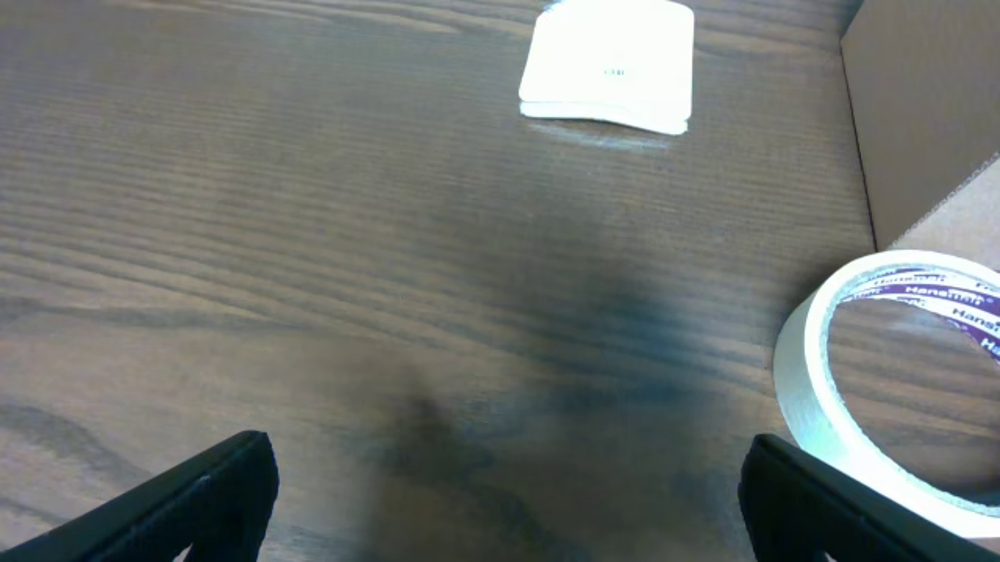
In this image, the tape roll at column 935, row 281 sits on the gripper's right.
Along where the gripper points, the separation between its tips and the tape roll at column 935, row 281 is 0.090 metres.
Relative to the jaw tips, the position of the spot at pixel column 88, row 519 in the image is lower.
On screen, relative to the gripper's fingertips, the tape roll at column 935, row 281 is higher.
